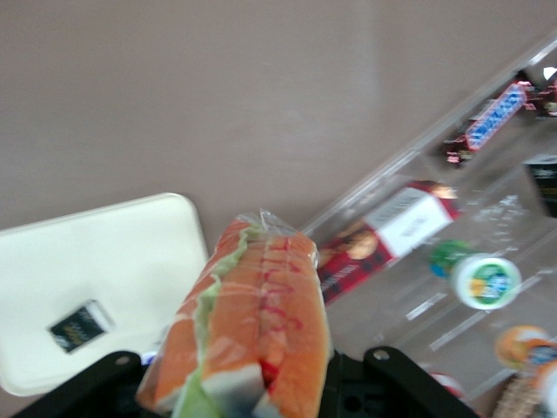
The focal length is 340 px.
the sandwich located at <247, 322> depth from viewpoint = 9 cm
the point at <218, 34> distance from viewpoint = 46 cm
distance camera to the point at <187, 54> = 47 cm
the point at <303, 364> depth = 8 cm
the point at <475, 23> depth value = 45 cm
